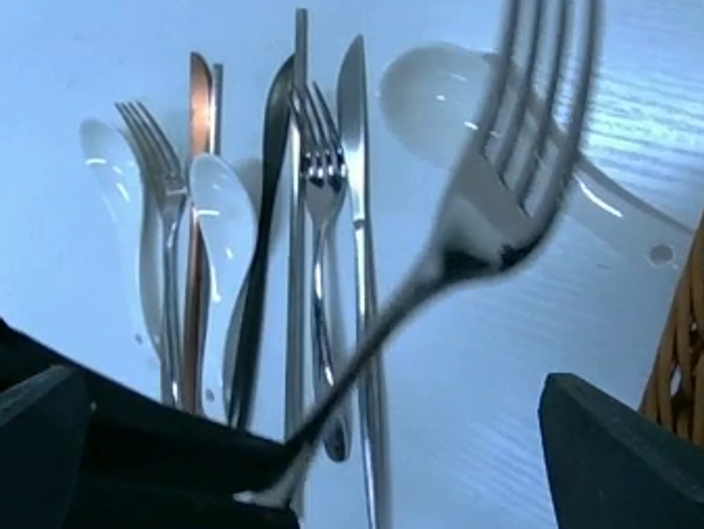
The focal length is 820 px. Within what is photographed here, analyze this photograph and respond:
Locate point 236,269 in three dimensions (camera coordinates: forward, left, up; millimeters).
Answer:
(386, 55, -3)

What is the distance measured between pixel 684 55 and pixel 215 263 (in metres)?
0.227

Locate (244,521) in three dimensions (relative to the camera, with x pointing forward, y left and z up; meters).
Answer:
(0.185, 0.025, -0.059)

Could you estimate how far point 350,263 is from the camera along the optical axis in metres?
0.350

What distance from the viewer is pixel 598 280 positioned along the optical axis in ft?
0.931

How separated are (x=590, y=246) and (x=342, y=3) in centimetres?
14.9

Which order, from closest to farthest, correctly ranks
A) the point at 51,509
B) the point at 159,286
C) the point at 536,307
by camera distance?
the point at 51,509
the point at 536,307
the point at 159,286

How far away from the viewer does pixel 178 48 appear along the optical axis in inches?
16.26

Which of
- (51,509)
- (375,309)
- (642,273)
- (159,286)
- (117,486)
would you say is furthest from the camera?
(159,286)

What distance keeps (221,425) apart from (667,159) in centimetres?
16.8

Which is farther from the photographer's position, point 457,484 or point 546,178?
point 457,484

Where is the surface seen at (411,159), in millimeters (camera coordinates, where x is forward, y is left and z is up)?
(329, -24, 42)

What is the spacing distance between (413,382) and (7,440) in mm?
234

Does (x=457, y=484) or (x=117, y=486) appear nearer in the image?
(x=117, y=486)

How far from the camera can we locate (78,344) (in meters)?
0.485

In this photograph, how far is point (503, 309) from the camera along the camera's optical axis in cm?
30.8

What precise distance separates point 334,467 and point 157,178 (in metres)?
0.177

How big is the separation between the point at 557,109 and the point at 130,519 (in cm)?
20.2

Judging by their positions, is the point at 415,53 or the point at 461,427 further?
the point at 461,427

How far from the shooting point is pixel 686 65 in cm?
26.2

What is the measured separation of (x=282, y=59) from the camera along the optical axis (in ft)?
1.213

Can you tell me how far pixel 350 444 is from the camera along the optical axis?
0.357 meters

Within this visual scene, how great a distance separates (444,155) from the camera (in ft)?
1.010
